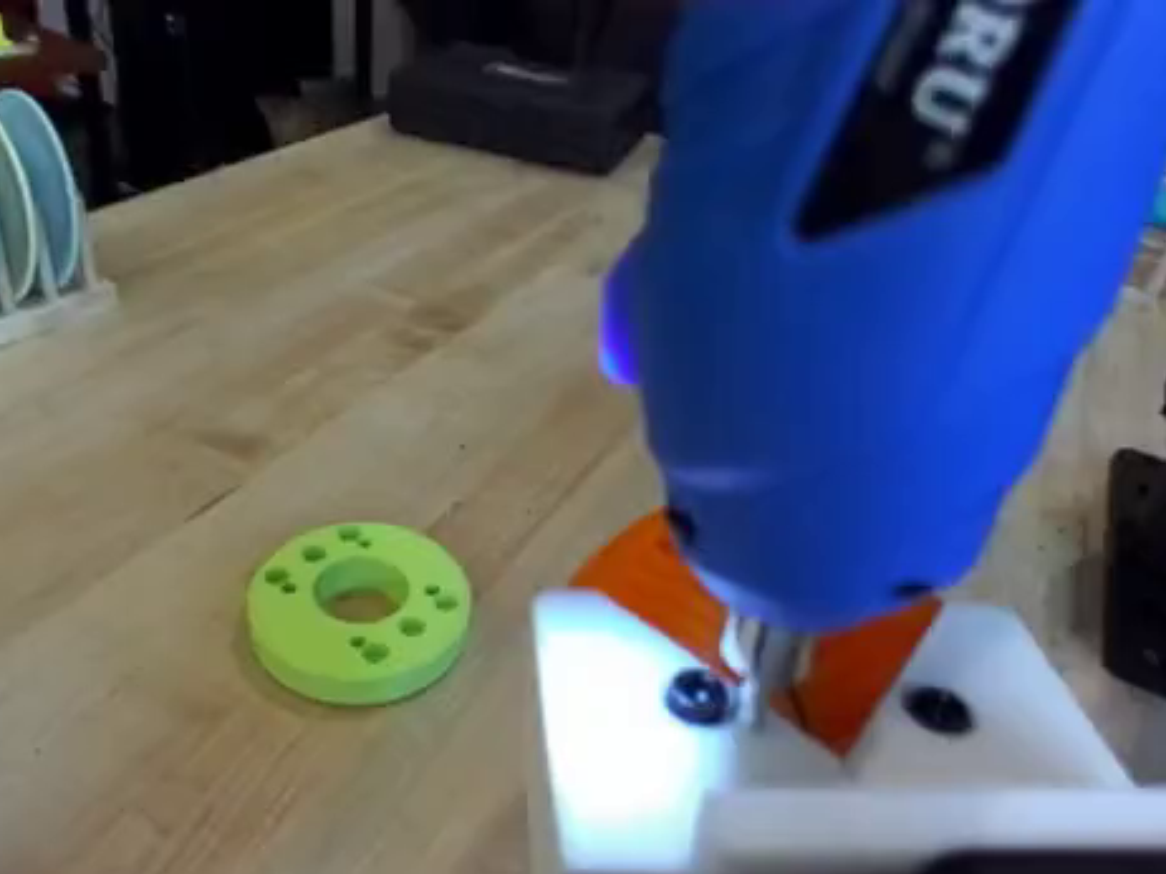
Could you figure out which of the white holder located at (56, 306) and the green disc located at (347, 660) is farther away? Between the white holder located at (56, 306) and the green disc located at (347, 660), the more distant from the lens is the white holder.
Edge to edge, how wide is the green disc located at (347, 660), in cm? The real-world width of the green disc located at (347, 660) is close to 8.6 cm.
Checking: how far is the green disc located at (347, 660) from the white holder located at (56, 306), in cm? The Euclidean distance from the green disc located at (347, 660) to the white holder located at (56, 306) measures 33.4 cm.
